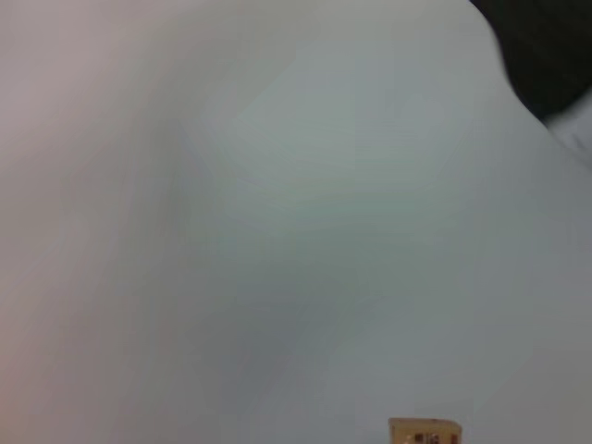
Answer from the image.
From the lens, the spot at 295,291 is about 11 in away.
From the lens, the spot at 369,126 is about 11 in away.
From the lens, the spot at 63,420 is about 10 in away.
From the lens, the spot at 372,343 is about 10 in away.
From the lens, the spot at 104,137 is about 12 in away.
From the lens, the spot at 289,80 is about 12 in away.
